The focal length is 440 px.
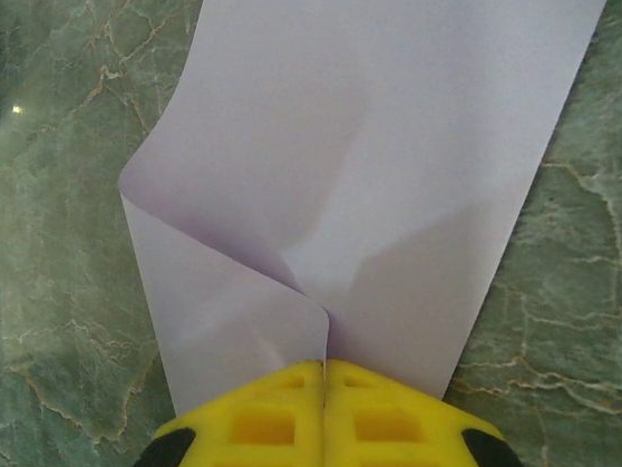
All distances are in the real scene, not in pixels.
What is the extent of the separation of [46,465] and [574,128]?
217mm

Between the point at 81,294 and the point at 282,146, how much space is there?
106mm

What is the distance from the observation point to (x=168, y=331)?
0.128 meters

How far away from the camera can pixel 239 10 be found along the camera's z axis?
0.110 m

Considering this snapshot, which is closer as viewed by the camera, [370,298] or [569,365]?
[569,365]

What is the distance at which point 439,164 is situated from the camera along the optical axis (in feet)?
0.261

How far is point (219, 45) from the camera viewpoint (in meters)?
0.115

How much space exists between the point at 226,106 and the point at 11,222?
144 mm

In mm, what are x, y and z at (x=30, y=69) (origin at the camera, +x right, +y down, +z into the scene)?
(-119, -69, 185)

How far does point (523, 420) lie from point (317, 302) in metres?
0.045

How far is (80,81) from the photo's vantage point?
0.160 metres

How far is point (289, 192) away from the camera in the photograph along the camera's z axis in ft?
0.332

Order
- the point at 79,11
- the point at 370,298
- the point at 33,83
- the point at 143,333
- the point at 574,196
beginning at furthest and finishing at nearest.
the point at 33,83 → the point at 79,11 → the point at 143,333 → the point at 370,298 → the point at 574,196

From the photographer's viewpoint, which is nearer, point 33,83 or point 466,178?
point 466,178

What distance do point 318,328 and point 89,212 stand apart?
0.105 meters

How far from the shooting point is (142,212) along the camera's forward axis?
0.136 metres

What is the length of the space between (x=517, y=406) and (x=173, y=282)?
9.3cm

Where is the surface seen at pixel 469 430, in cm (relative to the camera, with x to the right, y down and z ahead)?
(2.3, 2.9, 6.4)

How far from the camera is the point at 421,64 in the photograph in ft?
0.266

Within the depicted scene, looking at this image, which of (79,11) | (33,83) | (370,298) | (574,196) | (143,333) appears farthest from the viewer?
(33,83)

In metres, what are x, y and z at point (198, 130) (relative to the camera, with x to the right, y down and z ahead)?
(-0.031, -0.028, 0.120)

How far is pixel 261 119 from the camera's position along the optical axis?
10.6 cm
